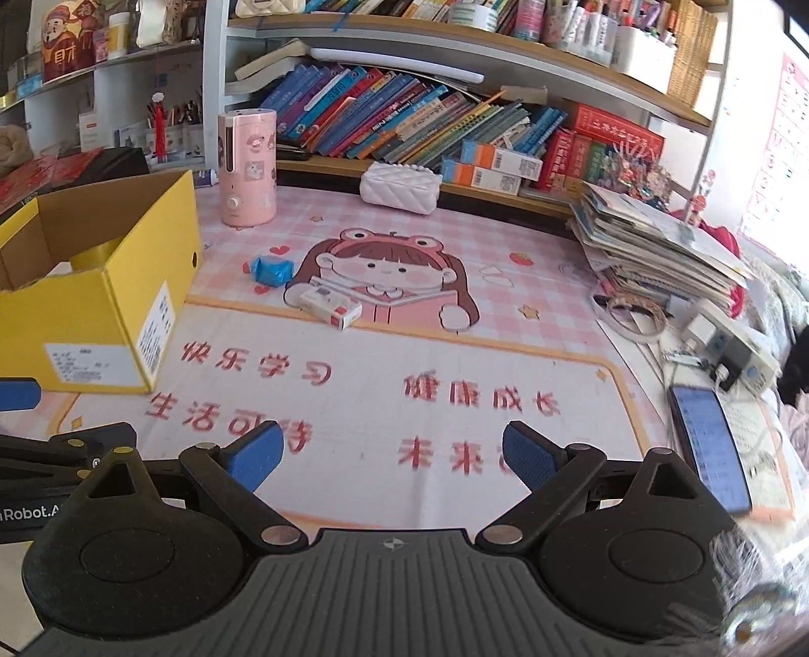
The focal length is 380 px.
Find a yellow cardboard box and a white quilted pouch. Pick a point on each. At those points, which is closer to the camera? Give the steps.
Yellow cardboard box: pixel (101, 323), depth ≈ 20.6 cm
White quilted pouch: pixel (401, 189), depth ≈ 55.3 cm
Compare the depths: 20.6 < 55.3
Answer: yellow cardboard box
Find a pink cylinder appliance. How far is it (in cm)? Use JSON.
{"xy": [248, 169], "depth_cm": 44.0}
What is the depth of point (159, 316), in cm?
28.0
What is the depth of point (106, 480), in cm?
6.3
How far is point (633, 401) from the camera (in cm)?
31.7
